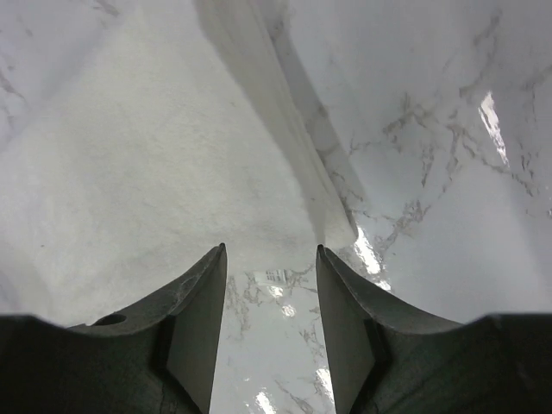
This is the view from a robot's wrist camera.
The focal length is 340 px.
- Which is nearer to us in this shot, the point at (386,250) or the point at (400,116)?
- the point at (400,116)
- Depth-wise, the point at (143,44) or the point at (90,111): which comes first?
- the point at (143,44)
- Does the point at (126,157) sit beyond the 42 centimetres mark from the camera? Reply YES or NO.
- NO
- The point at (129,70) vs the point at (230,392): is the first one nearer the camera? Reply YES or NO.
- YES
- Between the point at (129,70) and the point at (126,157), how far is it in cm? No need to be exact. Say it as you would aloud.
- seven centimetres
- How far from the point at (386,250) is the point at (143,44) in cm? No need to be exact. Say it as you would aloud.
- twenty-one centimetres
